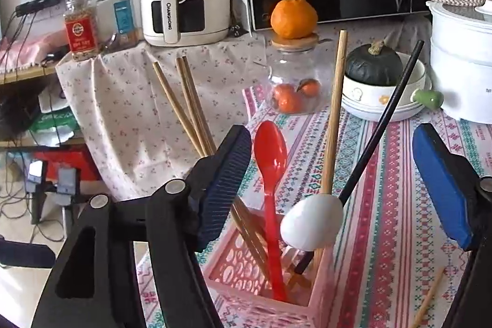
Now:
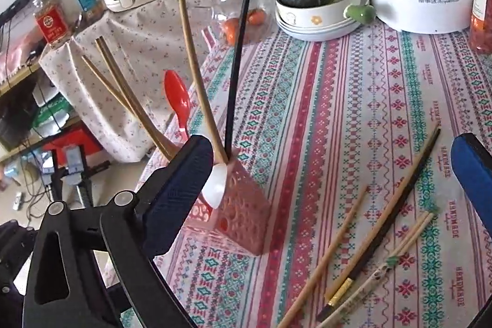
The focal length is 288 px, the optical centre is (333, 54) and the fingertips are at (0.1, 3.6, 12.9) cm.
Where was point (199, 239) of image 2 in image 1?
[241, 318]
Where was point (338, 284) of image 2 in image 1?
out of view
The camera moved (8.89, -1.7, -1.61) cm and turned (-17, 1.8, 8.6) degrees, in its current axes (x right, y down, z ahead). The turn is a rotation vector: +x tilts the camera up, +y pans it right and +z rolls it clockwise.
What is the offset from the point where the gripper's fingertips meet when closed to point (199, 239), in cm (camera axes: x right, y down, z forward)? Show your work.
Match in image 1: (241, 318)
Lens distortion: too large to triangulate
Depth ≈ 21.8 cm
Right of the camera ≈ -13.2 cm
Down from the camera ≈ 18.4 cm
From the fingertips = (right, down, depth) - fingertips = (-13.2, 18.4, 21.8) - (0.1, 3.6, 12.9) = (-13.3, 14.8, 8.9) cm
Between the fingers? no
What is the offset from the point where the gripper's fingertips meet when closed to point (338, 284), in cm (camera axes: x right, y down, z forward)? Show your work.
Match in image 1: out of view, so can't triangulate
Depth ≈ 19.0 cm
Right of the camera ≈ 0.5 cm
Down from the camera ≈ 20.0 cm
From the fingertips = (right, down, depth) - fingertips = (0.5, 20.0, 19.0) - (0.1, 3.6, 12.9) = (0.4, 16.4, 6.1) cm
Between the fingers? no
